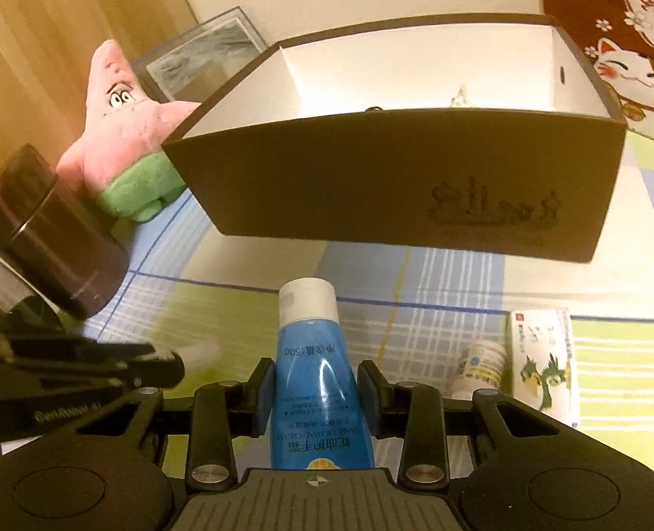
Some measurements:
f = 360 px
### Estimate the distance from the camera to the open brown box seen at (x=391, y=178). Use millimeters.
Depth: 231mm.

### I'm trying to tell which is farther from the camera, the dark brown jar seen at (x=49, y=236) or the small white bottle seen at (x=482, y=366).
The more distant is the dark brown jar.

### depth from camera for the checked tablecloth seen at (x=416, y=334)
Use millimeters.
Around 235mm.

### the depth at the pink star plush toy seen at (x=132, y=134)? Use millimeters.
About 361mm from the camera.

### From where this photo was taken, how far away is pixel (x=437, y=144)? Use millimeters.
Roughly 196mm.

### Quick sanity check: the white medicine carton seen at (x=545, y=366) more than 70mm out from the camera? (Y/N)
Y.

